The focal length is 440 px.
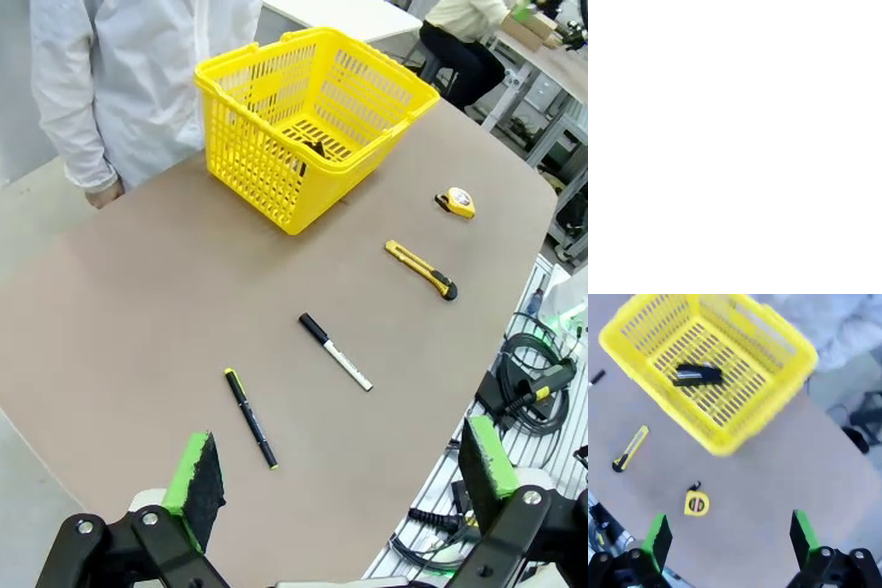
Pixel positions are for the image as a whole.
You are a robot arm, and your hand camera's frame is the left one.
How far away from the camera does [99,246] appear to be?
586 millimetres

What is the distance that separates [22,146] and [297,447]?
80.59 inches

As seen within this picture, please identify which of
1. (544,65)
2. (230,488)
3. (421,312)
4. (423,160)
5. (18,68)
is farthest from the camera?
(18,68)

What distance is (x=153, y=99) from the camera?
67.7 cm

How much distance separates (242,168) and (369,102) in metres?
0.305

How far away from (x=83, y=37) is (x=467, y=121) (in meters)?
0.932

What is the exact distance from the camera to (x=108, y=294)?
55.4cm

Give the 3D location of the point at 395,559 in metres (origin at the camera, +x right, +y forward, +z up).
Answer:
(0.155, 0.593, -0.414)

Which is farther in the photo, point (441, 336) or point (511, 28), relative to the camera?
point (511, 28)

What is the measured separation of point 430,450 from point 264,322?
0.950 ft

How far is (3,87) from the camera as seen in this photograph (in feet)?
5.922

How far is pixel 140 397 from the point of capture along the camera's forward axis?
0.498 meters

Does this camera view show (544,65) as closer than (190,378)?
No

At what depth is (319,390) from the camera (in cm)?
56.4

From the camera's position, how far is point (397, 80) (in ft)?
2.319

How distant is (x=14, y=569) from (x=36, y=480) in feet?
1.029

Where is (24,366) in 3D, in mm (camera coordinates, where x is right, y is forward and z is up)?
(-336, 475, -84)

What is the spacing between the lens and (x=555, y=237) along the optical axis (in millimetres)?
2331

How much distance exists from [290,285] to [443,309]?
0.256 m

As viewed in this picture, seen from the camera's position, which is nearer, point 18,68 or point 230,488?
point 230,488

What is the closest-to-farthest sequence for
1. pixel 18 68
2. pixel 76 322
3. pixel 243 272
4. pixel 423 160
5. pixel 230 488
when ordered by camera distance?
pixel 230 488 < pixel 76 322 < pixel 243 272 < pixel 423 160 < pixel 18 68

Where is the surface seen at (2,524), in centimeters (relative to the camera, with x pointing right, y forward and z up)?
(-93.3, 104.3, -70.2)

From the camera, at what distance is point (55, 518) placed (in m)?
1.110
